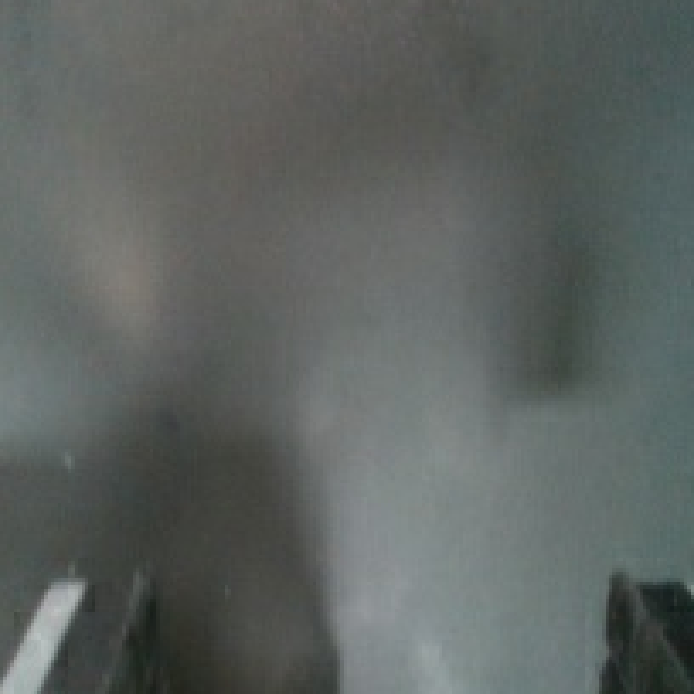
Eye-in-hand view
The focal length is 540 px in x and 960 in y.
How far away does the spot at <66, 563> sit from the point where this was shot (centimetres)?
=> 9.7 cm
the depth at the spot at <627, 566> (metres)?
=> 0.113 m
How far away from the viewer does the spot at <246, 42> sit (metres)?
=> 0.082 m
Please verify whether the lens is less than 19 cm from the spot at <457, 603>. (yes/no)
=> yes
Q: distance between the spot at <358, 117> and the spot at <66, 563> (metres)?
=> 0.068 m
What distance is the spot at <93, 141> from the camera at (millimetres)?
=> 83 mm
